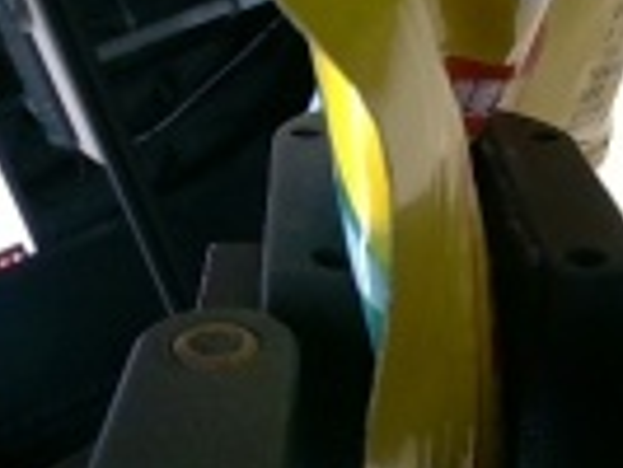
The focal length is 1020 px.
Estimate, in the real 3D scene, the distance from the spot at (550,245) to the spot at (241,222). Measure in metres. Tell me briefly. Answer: Somewhere around 2.00 m.
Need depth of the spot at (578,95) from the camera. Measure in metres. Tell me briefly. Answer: It's about 0.14 m away.
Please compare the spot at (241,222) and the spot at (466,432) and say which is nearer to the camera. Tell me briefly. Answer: That's the spot at (466,432).
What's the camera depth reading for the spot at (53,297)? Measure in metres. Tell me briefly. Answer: Close to 1.88 m.
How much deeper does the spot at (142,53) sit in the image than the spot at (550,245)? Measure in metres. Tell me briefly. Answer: The spot at (142,53) sits 1.85 m further back.
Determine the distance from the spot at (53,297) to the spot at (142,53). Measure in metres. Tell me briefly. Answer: Just about 0.48 m.
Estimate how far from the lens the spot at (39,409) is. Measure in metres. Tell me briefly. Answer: About 1.99 m.
